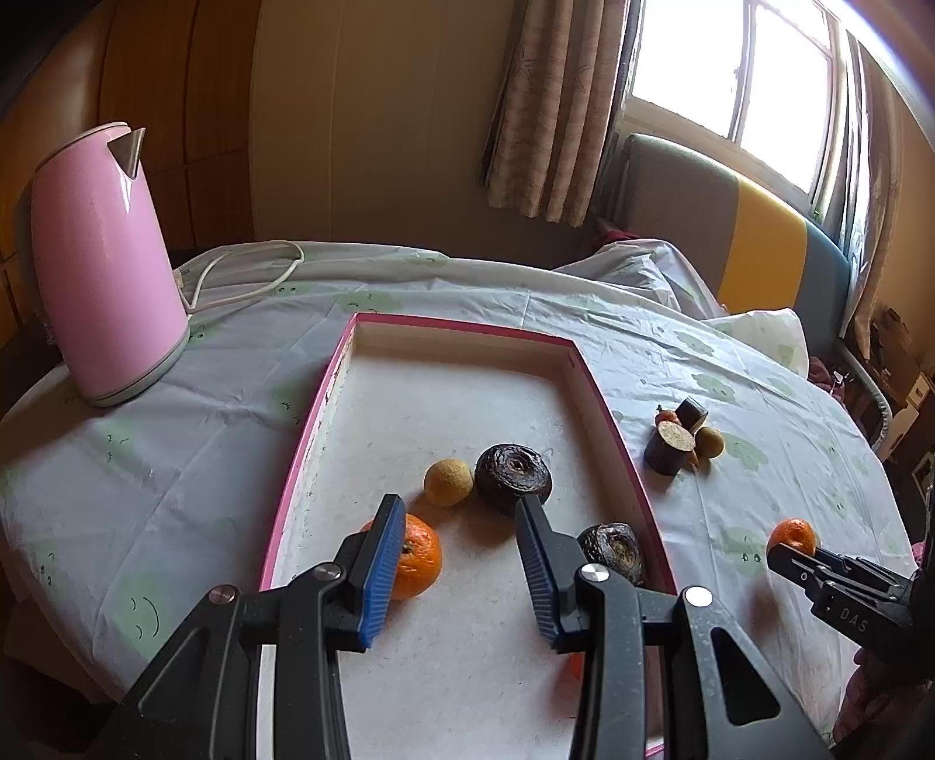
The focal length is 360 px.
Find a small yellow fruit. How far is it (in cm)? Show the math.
Pixel: (449, 481)
Opposite edges: (423, 482), (473, 482)
Size in the image = 473 − 423 = 50 px
Real size ≈ 2.6 cm
Distance from the camera = focal length × real size ÷ size in the image = 360 × 2.6 ÷ 50 = 18.7 cm
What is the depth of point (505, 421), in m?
0.251
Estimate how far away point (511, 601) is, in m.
0.157
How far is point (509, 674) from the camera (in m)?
0.129
